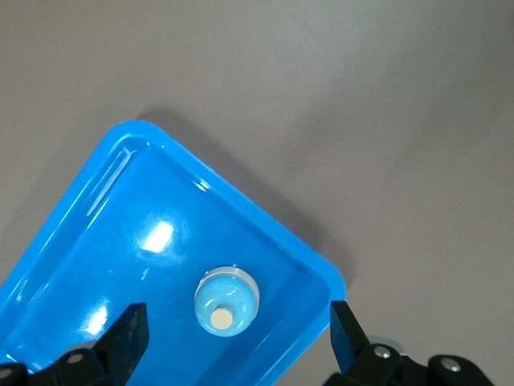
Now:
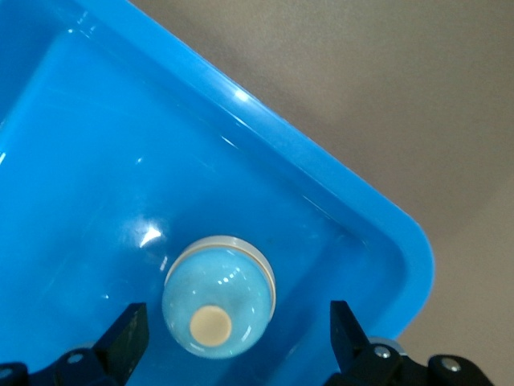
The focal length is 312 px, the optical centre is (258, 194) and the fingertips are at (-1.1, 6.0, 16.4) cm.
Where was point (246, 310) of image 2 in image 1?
[241, 311]
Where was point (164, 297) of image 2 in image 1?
[196, 301]
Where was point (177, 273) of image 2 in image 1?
[203, 288]
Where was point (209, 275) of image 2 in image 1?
[221, 291]
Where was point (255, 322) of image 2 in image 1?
[246, 317]
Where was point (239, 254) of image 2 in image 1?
[238, 279]
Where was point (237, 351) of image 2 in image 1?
[235, 332]
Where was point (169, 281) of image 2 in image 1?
[198, 293]
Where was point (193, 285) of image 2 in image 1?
[212, 296]
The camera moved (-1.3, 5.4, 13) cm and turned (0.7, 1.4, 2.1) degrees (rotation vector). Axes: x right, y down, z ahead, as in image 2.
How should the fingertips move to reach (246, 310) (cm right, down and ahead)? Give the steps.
In image 1: (241, 311)
Lens distortion: small
With the camera's turn undone = (241, 311) rotated by (-0.7, -1.4, -2.1) degrees = (238, 316)
Shift in x = 238 - 246 = -8 px, too small to triangulate
Estimated depth: about 16.1 cm
Right of the camera = (x - centre x) * depth / focal length = (246 - 258) * 16.1 / 312 = -0.6 cm
Down from the camera = (y - centre y) * depth / focal length = (310 - 194) * 16.1 / 312 = 6.0 cm
From the fingertips = (right, down, depth) - fingertips = (-0.6, 6.0, 16.1) - (-1.1, 6.0, 16.4) = (0.5, 0.0, -0.3) cm
Would the fingertips close on that exact spot? yes
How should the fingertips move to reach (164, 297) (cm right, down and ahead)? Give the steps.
In image 1: (196, 301)
Lens distortion: small
With the camera's turn undone = (196, 301) rotated by (-0.7, -1.4, -2.1) degrees = (192, 308)
Shift in x = 192 - 164 = 28 px
Pixels from centre = 192 - 258 = -66 px
Depth = (focal length * move right - pixels from centre * move ahead) / shift = (312 * (-1.3) - (-66) * 13) / 28 = (-405.6 - (-858)) / 28 = 452.4 / 28 = 16.2 cm
Right of the camera = (x - centre x) * depth / focal length = (164 - 258) * 16.2 / 312 = -4.9 cm
Down from the camera = (y - centre y) * depth / focal length = (297 - 194) * 16.2 / 312 = 5.3 cm
From the fingertips = (right, down, depth) - fingertips = (-4.9, 5.3, 16.2) - (-1.1, 6.0, 16.4) = (-3.8, -0.7, -0.2) cm
Would the fingertips close on that exact spot? maybe
